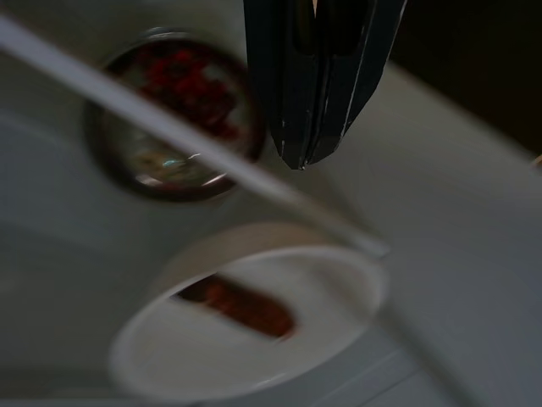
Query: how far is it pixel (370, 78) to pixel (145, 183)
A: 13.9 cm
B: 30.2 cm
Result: B
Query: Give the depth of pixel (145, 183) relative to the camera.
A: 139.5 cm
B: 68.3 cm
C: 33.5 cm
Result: C
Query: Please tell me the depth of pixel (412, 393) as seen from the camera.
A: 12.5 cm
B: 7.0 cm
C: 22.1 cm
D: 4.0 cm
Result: C
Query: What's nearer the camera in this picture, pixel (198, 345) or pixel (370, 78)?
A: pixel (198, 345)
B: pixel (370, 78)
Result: B
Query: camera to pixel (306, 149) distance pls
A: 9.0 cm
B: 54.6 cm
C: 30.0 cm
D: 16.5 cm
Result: A
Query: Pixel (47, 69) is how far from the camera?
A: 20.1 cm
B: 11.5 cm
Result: B
